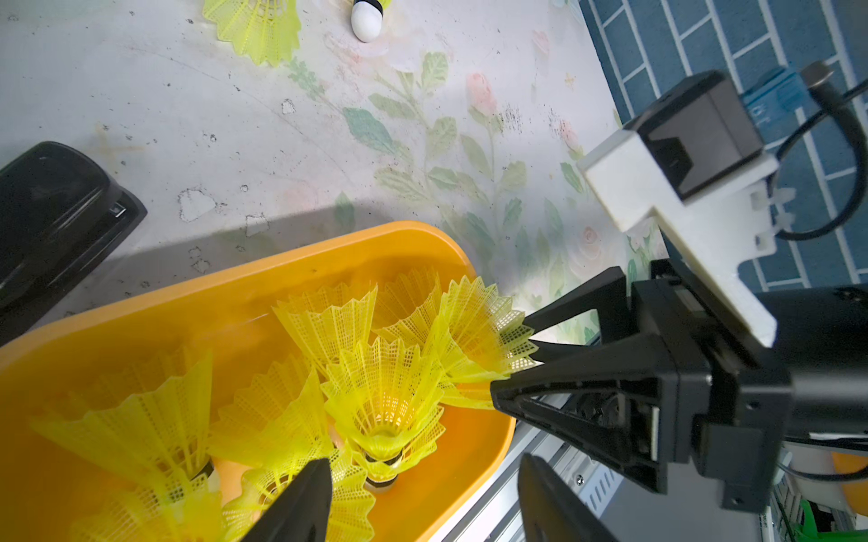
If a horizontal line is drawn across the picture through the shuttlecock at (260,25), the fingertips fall below it.
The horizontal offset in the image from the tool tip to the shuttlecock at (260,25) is 12.3 cm left.
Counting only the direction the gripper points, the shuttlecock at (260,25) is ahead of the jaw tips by 22.4 cm.
